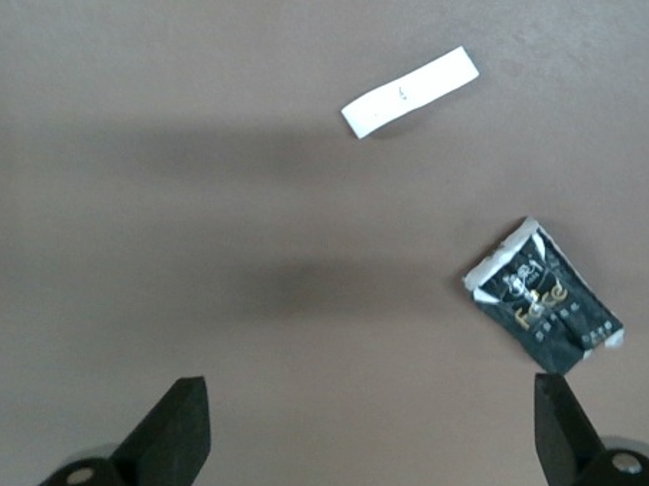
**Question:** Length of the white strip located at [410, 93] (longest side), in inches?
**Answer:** It measures roughly 2.9 in.

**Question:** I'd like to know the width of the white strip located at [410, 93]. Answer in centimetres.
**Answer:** Around 1.9 cm, I'd say.

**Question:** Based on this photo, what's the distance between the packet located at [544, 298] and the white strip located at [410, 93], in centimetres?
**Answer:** 12.7 cm

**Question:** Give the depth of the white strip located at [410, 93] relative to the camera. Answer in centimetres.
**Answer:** The camera is 29.0 cm from the white strip located at [410, 93].

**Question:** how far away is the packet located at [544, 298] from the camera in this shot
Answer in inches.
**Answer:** 11.1 in or so.

